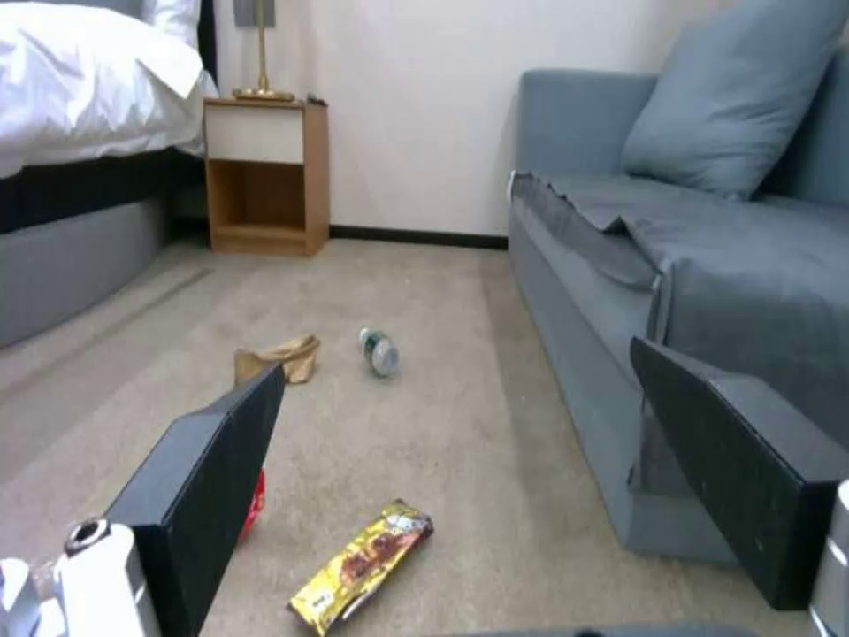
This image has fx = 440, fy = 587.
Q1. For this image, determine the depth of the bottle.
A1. 91 centimetres.

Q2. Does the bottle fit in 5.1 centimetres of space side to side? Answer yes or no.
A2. No.

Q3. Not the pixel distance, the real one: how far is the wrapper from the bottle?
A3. 43 centimetres.

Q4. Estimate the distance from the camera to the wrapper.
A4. 52 centimetres.

